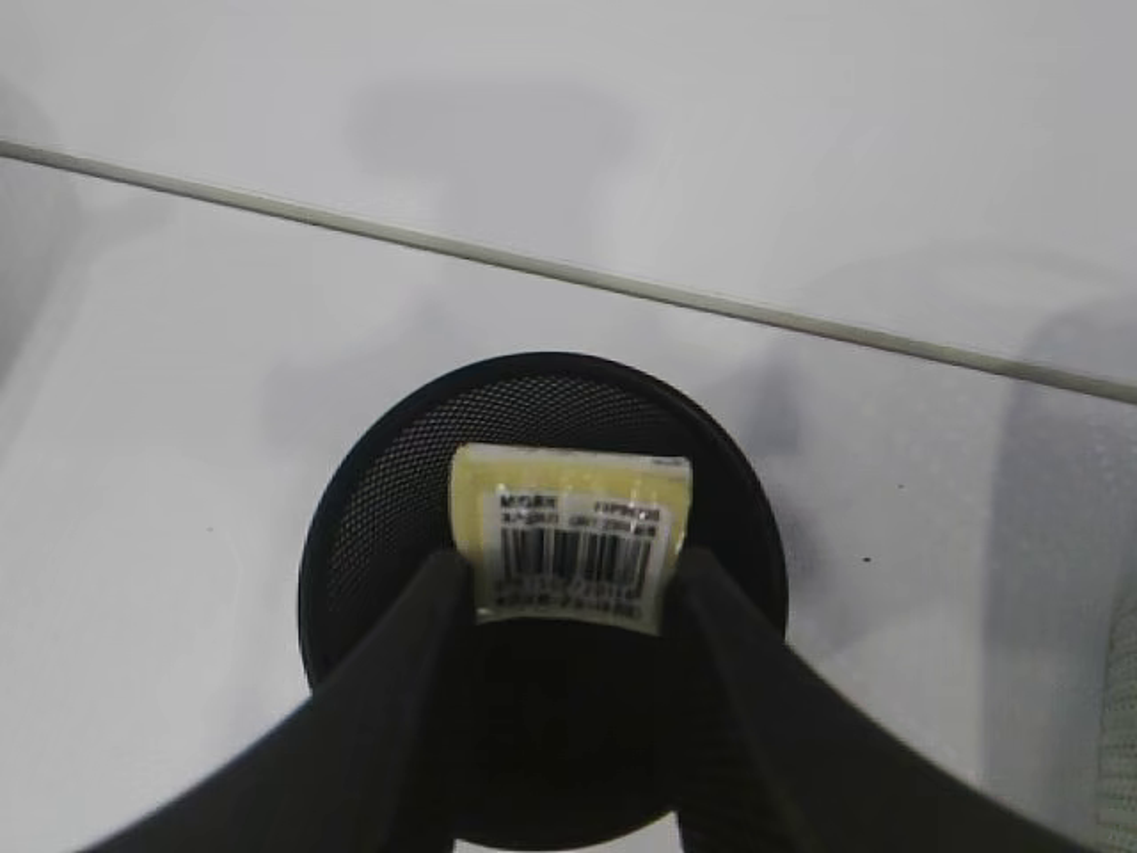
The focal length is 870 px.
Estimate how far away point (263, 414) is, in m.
0.27
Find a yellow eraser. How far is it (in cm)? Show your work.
Location: (569, 523)
Endpoints: (452, 530), (681, 546)
Span in the image = √((681 − 452)² + (546 − 530)²) = 230 px
Real span ≈ 2.9 cm
Depth = focal length × real span / span in the image = 870 × 2.9 / 230 = 11.0 cm
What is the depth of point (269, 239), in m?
0.29
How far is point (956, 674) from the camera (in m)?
0.23
